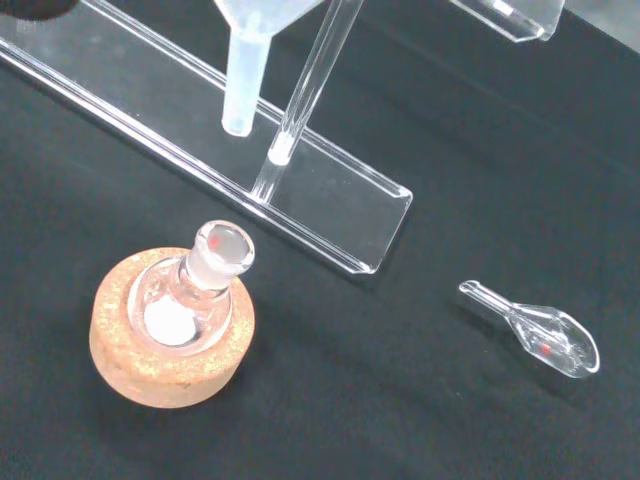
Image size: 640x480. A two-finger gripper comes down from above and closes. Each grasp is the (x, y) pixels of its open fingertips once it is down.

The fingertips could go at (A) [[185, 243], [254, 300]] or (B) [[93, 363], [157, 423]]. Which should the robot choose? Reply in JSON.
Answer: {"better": "A", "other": "slips"}

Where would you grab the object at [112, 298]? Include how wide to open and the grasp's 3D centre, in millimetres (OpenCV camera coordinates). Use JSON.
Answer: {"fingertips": [[158, 236], [267, 300]], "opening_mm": 57, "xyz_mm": [-50, 13, 280]}

